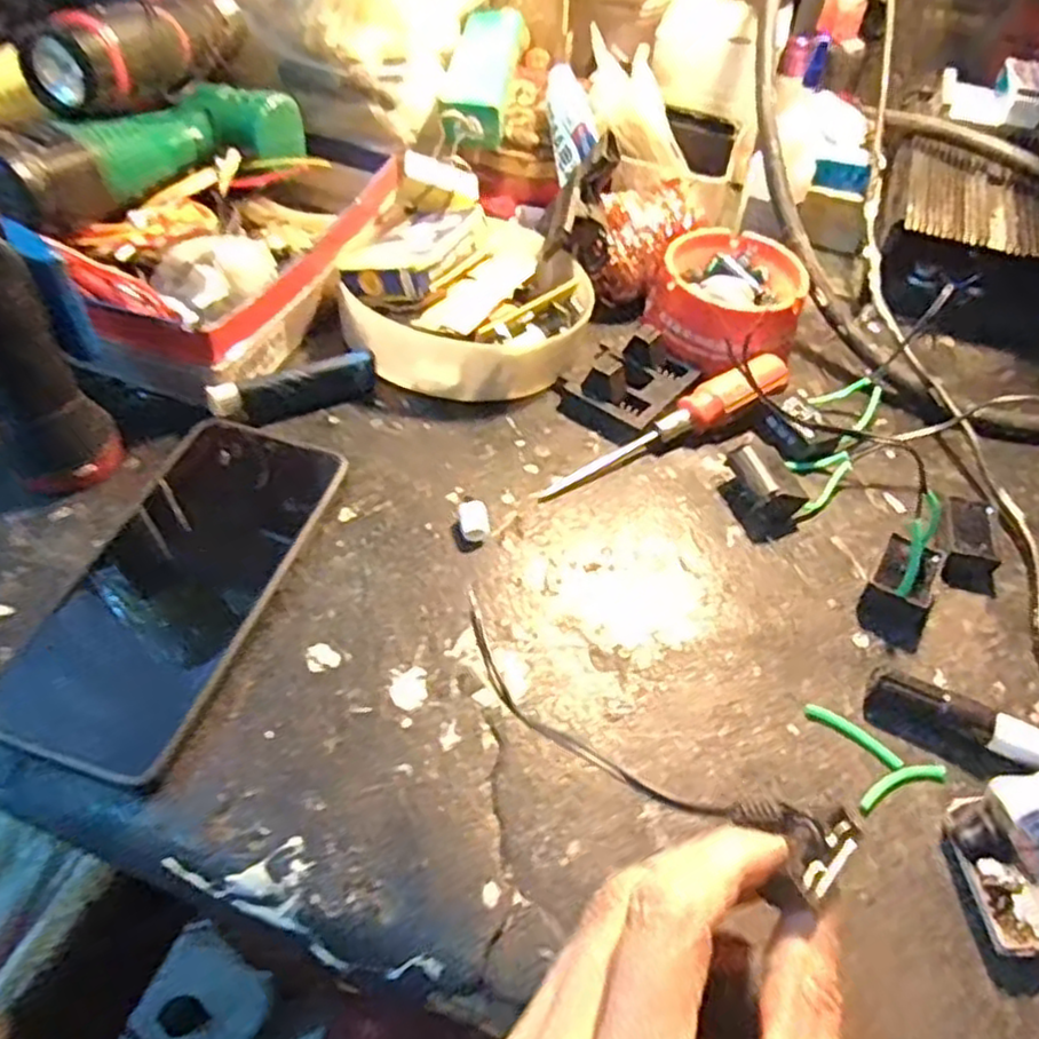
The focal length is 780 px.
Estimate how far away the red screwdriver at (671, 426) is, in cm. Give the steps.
Edges: (535, 497), (788, 369)
Actual size parallel to the image plane ≈ 14.0 cm
Apparent size = √((788 − 535)² + (497 − 369)²) = 284 px
Distance = focal length × actual size / apparent size = 780 × 14.0 / 284 = 38.5 cm
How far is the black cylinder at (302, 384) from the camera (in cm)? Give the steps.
Edges: (213, 413), (376, 371)
Actual size parallel to the image plane ≈ 8.2 cm
Apparent size = √((376 − 213)² + (413 − 371)²) = 168 px
Distance = focal length × actual size / apparent size = 780 × 8.2 / 168 = 38.1 cm
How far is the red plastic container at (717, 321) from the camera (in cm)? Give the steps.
Edges: (646, 297), (808, 297)
Actual size parallel to the image plane ≈ 9.1 cm
Apparent size = 808 − 646 = 162 px
Distance = focal length × actual size / apparent size = 780 × 9.1 / 162 = 43.8 cm
